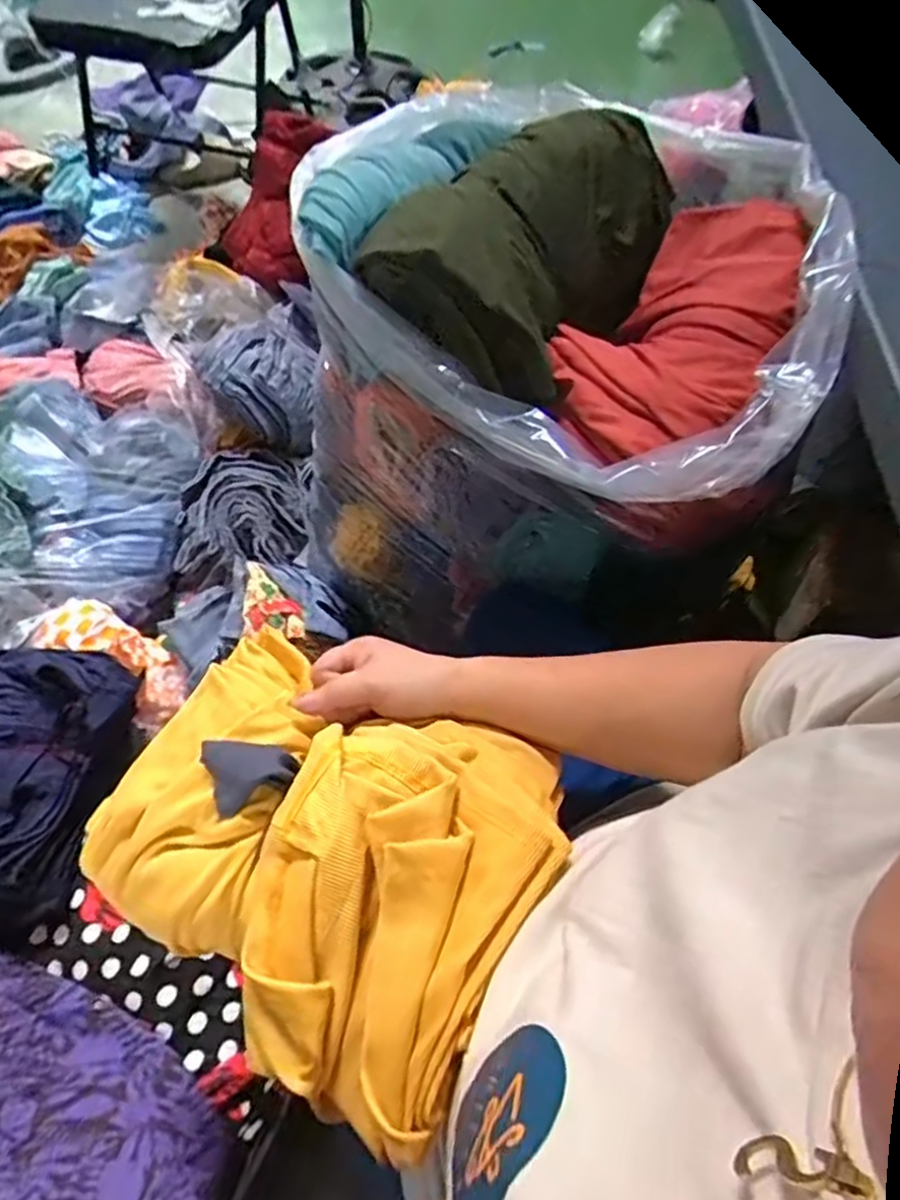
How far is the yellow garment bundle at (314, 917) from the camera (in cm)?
45.3
